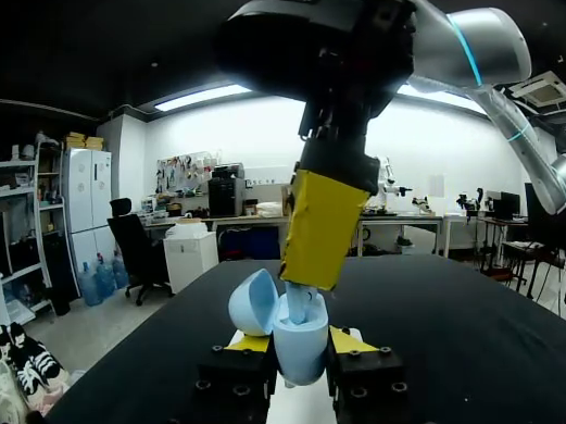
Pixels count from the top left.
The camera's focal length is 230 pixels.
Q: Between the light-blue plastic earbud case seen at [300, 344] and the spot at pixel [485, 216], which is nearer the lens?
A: That would be the light-blue plastic earbud case seen at [300, 344].
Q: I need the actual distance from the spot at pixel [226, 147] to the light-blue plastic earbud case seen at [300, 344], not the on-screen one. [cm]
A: Straight line: 337.8 cm.
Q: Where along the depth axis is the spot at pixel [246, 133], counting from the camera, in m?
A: I'd say 3.163 m.
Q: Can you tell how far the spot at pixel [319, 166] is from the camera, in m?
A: That's 0.071 m.
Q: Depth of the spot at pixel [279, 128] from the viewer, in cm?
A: I'd estimate 310.6 cm.
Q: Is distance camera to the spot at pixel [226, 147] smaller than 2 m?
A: No.
